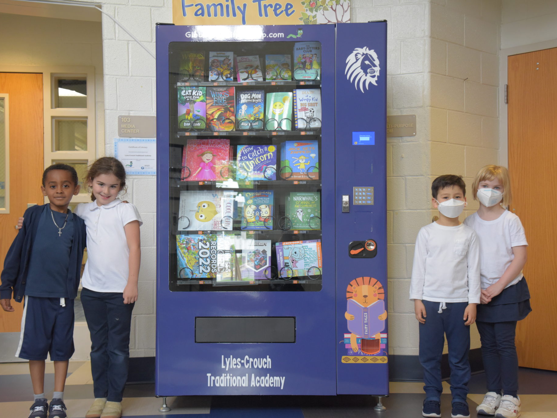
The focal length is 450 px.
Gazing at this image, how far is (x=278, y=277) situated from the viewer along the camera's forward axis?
8.28 ft

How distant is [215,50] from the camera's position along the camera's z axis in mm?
2484

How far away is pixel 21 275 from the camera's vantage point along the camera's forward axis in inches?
92.5

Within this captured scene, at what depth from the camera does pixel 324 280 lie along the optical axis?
2.42 metres

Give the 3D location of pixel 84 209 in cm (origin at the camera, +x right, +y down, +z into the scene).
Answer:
(-110, 0, 251)

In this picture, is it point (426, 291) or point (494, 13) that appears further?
point (494, 13)

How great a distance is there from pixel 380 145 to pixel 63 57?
2773 millimetres

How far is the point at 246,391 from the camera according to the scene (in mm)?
2365

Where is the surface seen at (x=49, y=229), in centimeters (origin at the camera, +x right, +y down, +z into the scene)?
(-123, 11, 238)

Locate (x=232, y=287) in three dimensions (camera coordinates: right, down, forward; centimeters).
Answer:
(-25, 43, 243)

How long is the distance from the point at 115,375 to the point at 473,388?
2192 millimetres

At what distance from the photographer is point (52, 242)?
2362mm

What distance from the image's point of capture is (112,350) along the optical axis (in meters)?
2.38

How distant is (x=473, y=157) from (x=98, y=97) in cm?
298

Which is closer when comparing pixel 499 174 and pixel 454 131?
pixel 499 174

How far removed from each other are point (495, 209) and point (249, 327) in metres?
1.50

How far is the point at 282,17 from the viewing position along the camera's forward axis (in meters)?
2.99

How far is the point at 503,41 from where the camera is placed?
339 cm

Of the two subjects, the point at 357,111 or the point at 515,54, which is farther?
the point at 515,54

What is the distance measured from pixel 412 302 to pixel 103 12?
2.81m

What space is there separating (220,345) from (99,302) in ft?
2.26
